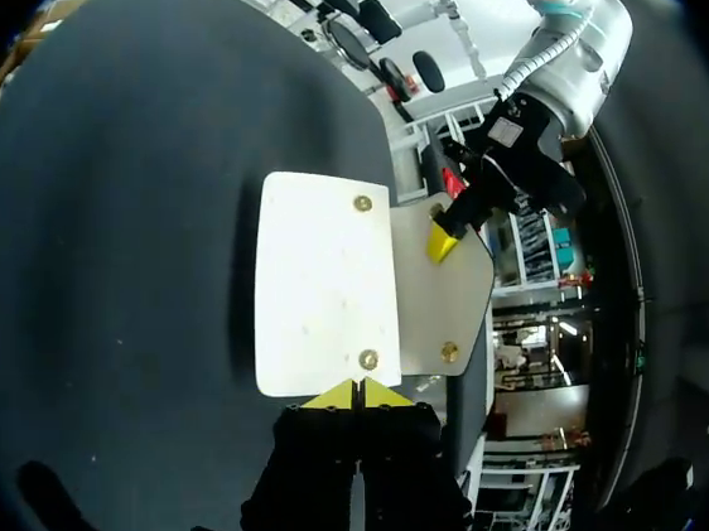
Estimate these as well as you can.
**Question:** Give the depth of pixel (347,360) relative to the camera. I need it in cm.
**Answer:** 21 centimeters.

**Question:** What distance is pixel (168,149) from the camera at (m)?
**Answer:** 0.19 meters.

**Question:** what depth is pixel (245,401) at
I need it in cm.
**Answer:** 21 centimeters.

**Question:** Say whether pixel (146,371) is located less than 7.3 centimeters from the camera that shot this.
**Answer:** No.

